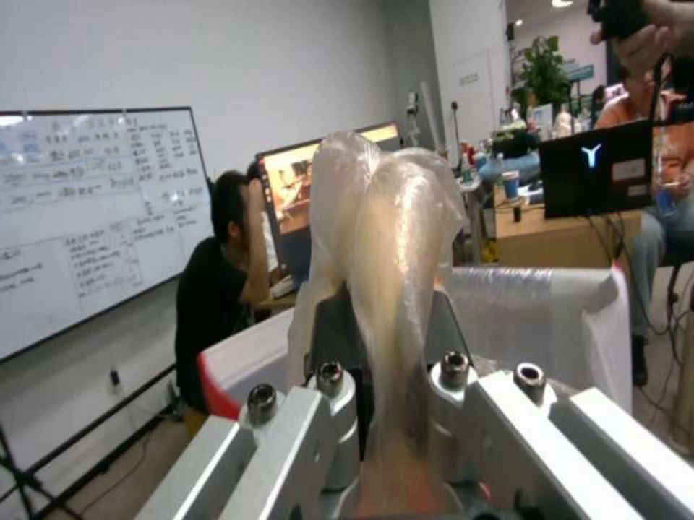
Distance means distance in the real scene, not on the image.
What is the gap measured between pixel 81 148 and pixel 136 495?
1515 millimetres

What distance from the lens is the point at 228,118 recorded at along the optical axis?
9.820ft

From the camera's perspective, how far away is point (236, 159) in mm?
3050

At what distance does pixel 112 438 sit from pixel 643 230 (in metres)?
2.91

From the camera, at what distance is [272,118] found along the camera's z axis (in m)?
3.47

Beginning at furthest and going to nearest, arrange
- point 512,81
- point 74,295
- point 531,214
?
point 512,81 → point 74,295 → point 531,214

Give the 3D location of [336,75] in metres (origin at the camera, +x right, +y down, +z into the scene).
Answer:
(-0.130, -1.869, 4.566)

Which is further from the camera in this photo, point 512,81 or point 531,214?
point 512,81

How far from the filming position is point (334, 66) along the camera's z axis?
4554mm

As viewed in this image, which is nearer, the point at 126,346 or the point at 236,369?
the point at 236,369

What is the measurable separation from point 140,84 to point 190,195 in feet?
2.06

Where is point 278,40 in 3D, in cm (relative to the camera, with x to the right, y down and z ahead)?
(-70.2, -175.6, 360.6)

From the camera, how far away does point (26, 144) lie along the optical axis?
1.78 metres

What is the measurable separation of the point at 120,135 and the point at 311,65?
96.03 inches

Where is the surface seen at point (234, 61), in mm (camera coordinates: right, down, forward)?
(-985, -1351, 3067)

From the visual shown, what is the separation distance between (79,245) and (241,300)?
1118mm

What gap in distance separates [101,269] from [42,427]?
710mm

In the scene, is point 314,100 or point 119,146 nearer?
point 119,146

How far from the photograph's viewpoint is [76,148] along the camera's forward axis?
1.97 m

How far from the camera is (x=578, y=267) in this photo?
131.6 cm

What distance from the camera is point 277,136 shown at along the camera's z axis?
3498mm

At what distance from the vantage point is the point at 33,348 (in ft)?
5.81

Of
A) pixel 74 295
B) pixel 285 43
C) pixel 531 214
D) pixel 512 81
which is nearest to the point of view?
pixel 531 214
